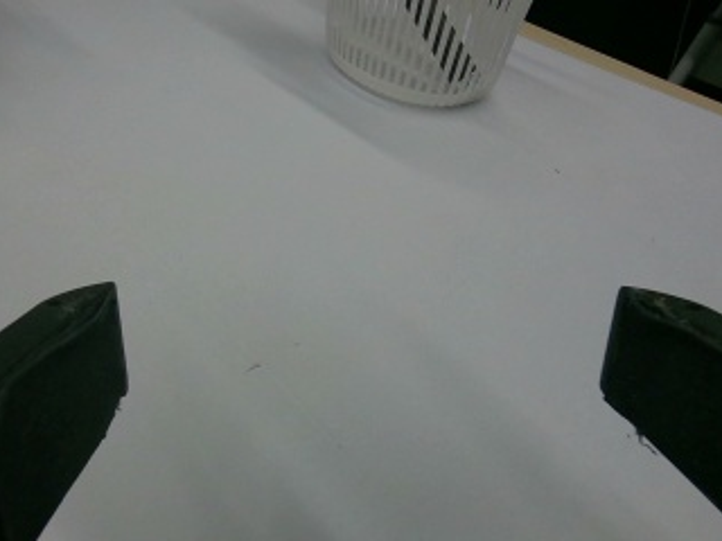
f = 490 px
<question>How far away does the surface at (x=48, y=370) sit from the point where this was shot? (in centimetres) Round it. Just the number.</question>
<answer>6</answer>
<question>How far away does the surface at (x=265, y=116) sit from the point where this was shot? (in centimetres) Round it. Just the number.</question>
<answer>29</answer>
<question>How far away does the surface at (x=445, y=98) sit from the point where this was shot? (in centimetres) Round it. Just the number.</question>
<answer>32</answer>
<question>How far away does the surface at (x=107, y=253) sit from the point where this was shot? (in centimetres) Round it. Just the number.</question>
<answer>20</answer>
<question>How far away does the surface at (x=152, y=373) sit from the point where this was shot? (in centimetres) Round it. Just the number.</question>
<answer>17</answer>
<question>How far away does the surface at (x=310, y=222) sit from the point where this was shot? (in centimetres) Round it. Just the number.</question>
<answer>24</answer>
